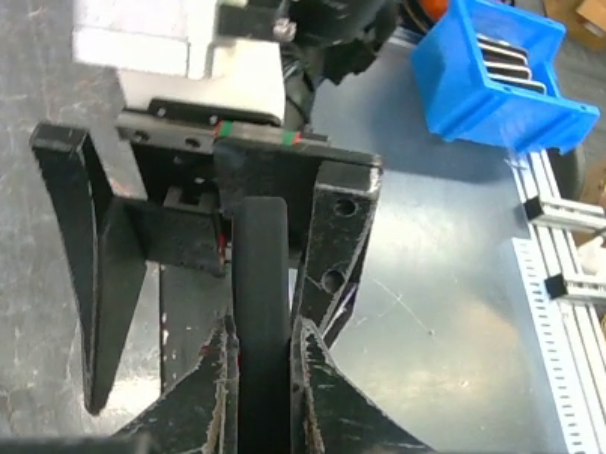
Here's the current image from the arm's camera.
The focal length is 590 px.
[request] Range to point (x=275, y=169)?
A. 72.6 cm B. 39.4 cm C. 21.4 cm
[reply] C
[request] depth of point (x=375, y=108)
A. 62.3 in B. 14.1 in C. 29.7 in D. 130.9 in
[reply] C
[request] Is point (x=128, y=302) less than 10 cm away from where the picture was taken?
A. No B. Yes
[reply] A
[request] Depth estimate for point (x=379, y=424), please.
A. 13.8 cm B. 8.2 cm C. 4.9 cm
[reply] B
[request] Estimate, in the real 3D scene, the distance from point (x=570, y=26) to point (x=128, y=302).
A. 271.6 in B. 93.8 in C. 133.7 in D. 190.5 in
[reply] C
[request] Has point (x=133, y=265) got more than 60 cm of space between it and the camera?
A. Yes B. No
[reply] B
